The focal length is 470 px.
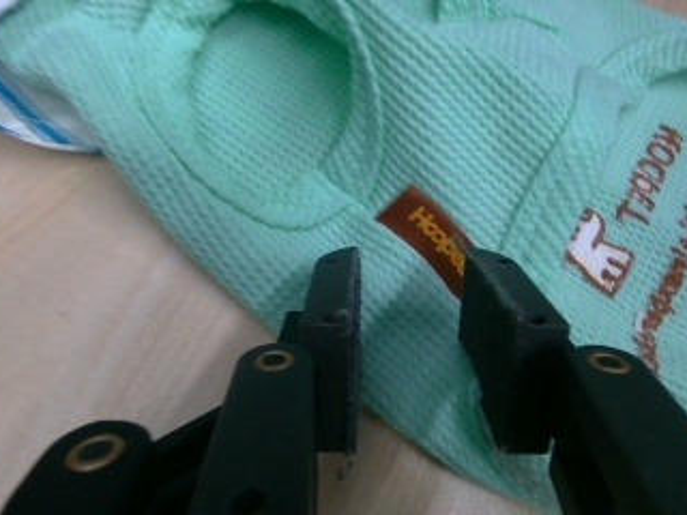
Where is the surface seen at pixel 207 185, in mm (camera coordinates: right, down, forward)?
(-28, -15, 100)

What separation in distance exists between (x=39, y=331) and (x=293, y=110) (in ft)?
0.254

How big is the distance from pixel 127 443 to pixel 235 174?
0.061 metres

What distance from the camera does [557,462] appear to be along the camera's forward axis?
2.68 inches

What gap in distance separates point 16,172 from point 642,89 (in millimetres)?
174

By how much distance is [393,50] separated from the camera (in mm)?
104

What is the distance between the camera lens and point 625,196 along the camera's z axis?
0.116m

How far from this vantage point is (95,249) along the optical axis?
116 mm

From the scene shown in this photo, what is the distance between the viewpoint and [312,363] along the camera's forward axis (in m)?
0.069

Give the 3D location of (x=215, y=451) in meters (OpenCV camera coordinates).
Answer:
(-0.015, 0.022, 0.054)

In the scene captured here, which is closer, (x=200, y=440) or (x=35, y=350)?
(x=200, y=440)

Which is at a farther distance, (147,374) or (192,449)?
(147,374)

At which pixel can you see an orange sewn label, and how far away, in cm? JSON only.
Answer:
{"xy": [430, 232], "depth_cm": 10.1}

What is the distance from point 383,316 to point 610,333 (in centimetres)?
5.2

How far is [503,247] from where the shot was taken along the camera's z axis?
4.00 inches

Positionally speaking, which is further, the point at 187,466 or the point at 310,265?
the point at 310,265

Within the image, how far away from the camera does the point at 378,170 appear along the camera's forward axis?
0.107 metres

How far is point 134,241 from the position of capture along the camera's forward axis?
11.8cm
